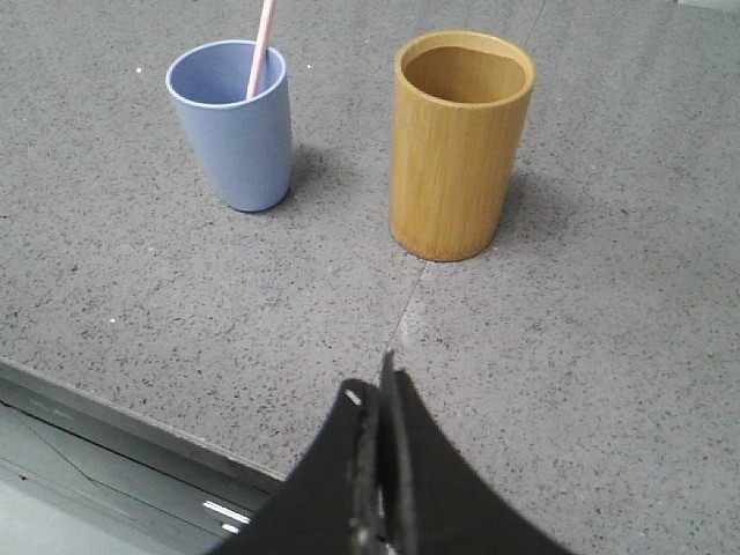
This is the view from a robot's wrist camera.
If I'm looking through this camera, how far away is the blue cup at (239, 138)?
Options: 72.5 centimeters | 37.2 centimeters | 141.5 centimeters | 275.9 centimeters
37.2 centimeters
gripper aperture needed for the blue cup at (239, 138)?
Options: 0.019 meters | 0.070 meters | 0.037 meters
0.070 meters
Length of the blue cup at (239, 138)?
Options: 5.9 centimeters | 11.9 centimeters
11.9 centimeters
